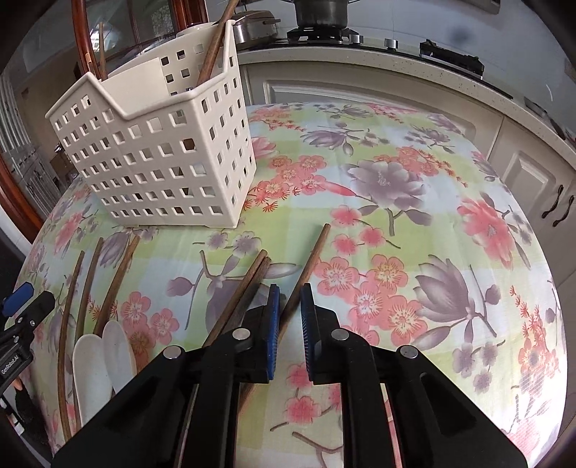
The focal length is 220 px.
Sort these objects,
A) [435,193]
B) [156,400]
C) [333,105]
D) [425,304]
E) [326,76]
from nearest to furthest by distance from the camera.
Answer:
[156,400]
[425,304]
[435,193]
[333,105]
[326,76]

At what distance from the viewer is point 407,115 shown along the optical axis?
0.304 meters

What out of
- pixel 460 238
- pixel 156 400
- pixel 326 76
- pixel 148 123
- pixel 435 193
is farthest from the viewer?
pixel 326 76

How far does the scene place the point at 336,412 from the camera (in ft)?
0.293

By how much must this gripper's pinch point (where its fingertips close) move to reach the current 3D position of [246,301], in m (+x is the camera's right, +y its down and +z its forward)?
(-0.027, 0.002, 0.003)

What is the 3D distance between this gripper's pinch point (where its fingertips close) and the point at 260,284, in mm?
24

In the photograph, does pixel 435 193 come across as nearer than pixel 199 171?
No

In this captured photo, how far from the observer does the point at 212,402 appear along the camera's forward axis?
0.144 feet

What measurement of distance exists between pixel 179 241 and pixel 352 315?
14.4 centimetres

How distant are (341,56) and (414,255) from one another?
50.7cm

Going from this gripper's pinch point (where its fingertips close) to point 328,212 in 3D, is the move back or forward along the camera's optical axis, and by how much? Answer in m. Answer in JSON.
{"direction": "forward", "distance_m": 0.045}

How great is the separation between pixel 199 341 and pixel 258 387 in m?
0.046

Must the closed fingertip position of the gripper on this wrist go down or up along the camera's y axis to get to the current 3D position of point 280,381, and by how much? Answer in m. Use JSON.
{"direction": "down", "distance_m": 0.041}

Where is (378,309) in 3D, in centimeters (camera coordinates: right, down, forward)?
(5.4, 4.4, 12.3)

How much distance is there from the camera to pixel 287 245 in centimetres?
15.8

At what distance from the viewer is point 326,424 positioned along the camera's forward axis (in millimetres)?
85

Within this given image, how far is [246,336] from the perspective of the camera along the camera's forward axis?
73 millimetres

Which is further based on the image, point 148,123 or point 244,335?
point 148,123

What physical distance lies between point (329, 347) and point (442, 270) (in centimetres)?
11.6

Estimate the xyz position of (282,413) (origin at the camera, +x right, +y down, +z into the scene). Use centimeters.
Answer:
(-0.4, 9.3, 9.2)

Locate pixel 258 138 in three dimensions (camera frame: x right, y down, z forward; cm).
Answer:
(-4.0, -12.9, 26.6)

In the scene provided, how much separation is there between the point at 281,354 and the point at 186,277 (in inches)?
3.44

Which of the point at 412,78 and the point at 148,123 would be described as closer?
the point at 148,123

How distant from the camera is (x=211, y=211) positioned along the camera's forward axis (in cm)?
15.3

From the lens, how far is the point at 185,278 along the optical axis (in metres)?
0.148

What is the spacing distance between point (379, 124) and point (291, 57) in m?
0.379

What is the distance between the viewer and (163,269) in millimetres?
153
